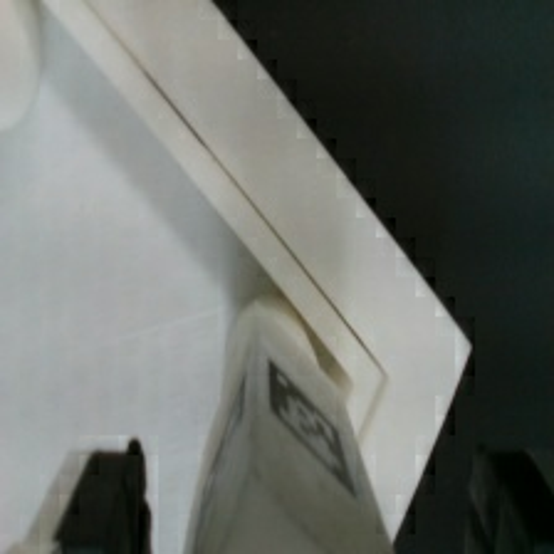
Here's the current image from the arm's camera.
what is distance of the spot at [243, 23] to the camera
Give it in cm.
Roughly 13.9 centimeters.

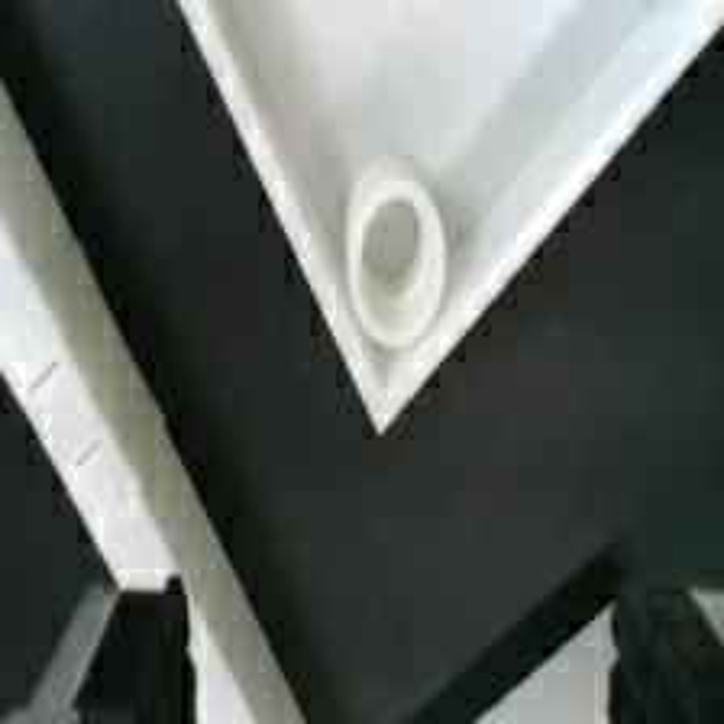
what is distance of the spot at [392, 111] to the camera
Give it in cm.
Roughly 18.2 centimeters.

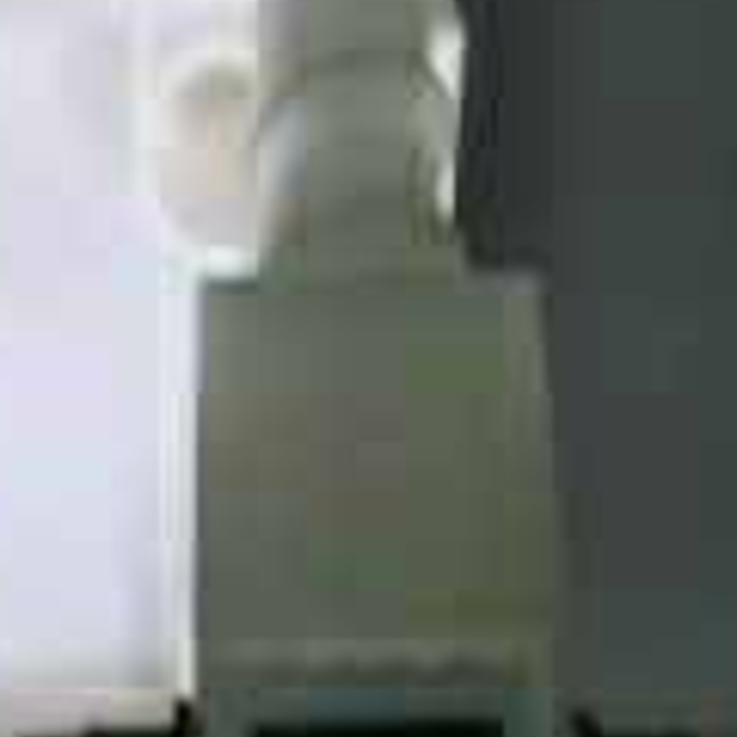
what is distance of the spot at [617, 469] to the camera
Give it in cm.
Roughly 29.4 centimeters.

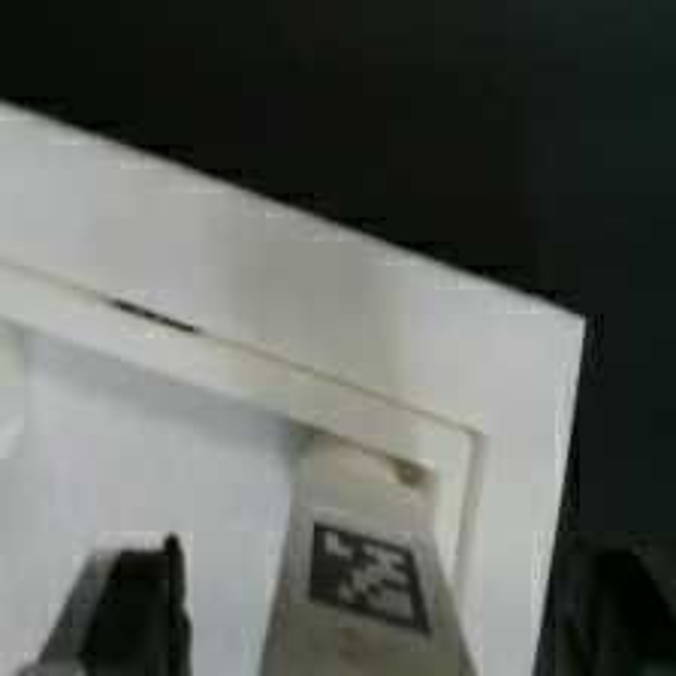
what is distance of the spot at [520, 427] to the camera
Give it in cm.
Roughly 11.5 centimeters.

